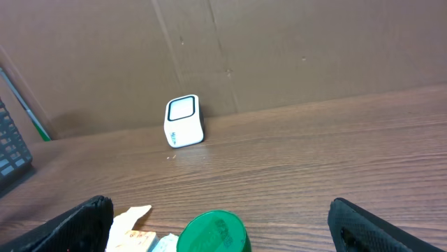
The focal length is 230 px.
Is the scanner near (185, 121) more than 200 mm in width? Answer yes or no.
No
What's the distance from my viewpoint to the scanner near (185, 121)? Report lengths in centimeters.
54 cm
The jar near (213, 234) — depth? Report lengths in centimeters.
21 cm
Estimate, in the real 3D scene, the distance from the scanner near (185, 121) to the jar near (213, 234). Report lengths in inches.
14 in
